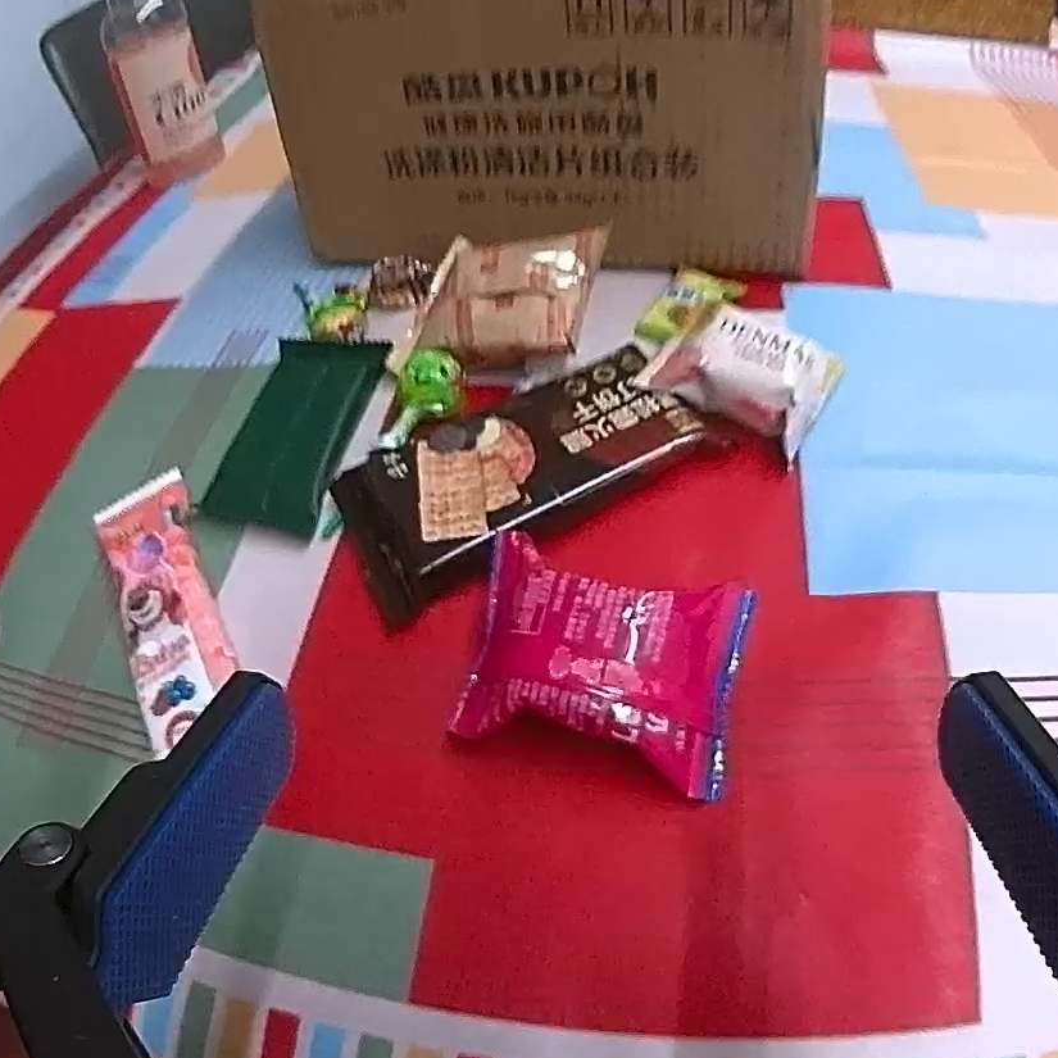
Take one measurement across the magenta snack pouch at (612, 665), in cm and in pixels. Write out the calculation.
True size ≈ 6.5 cm
Opposite edges: (482, 633), (729, 695)
Size in pixels = √((729 - 482)² + (695 - 633)²) = 255 px
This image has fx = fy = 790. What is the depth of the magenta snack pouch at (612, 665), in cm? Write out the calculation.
Depth = focal length × true size / size in pixels = 790 × 6.5 / 255 = 20.1 cm
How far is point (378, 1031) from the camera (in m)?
0.14
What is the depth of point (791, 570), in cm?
23.2
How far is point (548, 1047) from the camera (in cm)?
14.1
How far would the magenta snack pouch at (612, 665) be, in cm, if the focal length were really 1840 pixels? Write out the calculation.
Depth = focal length × true size / size in pixels = 1840 × 6.5 / 255 = 46.9 cm
